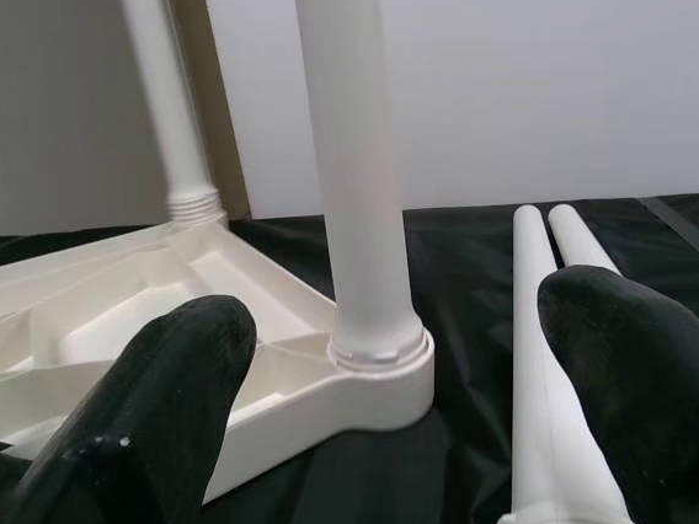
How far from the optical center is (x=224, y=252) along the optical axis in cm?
48.3

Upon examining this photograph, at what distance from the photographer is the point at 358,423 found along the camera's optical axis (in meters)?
0.249

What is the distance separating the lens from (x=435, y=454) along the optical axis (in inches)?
9.20

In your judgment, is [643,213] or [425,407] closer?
[425,407]

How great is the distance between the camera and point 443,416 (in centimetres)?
25.6

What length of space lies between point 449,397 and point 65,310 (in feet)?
0.962

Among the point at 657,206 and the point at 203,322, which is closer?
the point at 203,322

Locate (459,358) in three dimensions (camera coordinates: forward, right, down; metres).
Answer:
(0.291, 0.064, 0.056)

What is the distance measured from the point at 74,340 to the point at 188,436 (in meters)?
0.345

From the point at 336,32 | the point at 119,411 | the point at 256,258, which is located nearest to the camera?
the point at 119,411

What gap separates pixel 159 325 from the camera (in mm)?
78

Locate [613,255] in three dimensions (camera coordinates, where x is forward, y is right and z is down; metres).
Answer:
(0.422, 0.225, -0.006)

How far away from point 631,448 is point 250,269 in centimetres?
37.9

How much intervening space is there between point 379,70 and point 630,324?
0.168 m

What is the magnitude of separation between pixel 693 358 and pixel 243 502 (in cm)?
20.8

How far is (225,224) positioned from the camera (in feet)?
1.736

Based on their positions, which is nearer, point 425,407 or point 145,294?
point 425,407

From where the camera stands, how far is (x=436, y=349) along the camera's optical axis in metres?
0.301

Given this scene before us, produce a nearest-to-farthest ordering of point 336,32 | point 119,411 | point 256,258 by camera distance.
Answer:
point 119,411 → point 336,32 → point 256,258

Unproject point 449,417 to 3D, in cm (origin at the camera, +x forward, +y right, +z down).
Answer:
(25.3, 5.1, 7.9)

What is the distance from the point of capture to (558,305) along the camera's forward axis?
3.69 inches

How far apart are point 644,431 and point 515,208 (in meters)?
0.493

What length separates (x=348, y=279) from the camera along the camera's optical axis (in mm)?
240
